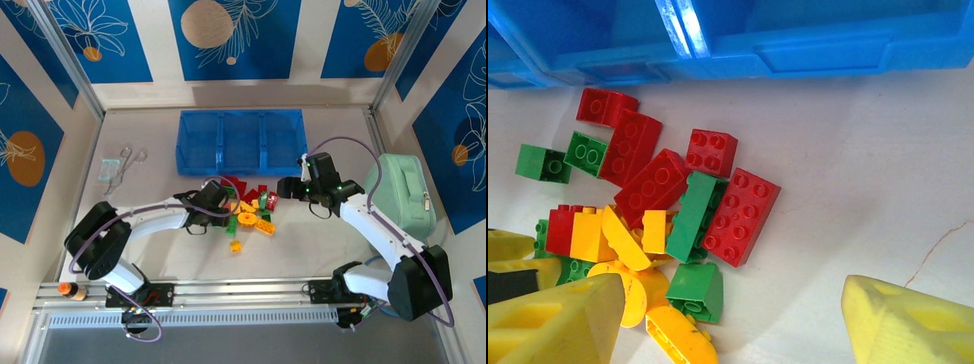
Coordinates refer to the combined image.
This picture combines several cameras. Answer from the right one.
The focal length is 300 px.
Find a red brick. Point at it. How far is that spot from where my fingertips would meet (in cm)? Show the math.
Where the fingertips would meet: pixel (733, 288), depth ≈ 9.4 cm
Red brick: pixel (738, 215), depth ≈ 20.7 cm
Ahead = object depth - fingertip depth = 20.7 - 9.4 = 11.3 cm
Right of the fingertips ≈ 0.5 cm
Down from the fingertips ≈ -1.0 cm
Total distance = sqrt(ahead^2 + right^2 + down^2) = sqrt(11.3^2 + 0.5^2 + (-1.0)^2) = 11.4 cm
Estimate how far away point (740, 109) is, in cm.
23.8
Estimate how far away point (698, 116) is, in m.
0.252
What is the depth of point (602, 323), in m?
0.081
